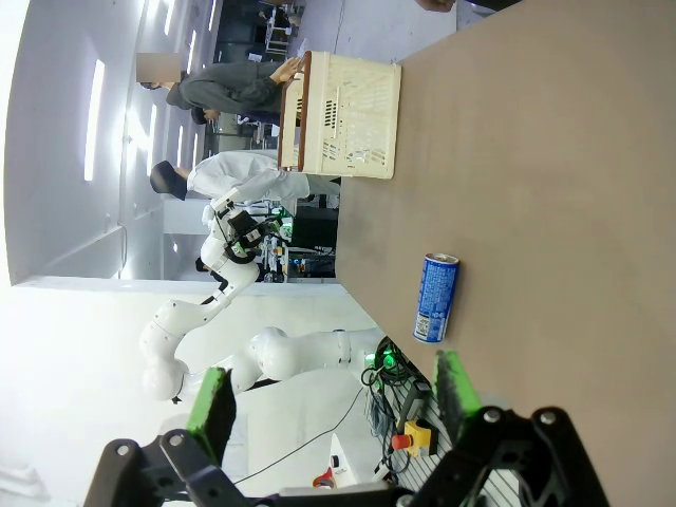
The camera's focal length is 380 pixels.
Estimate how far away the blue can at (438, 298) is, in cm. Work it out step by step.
Real size ≈ 5.2 cm
Opposite edges: (419, 295), (452, 301)
Apparent size = √((452 − 419)² + (301 − 295)²) = 34 px
Depth = focal length × real size ÷ apparent size = 380 × 5.2 ÷ 34 = 58.1 cm
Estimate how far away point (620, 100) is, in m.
0.27
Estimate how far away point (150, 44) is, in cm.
379.6
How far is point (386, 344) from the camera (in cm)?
105.0
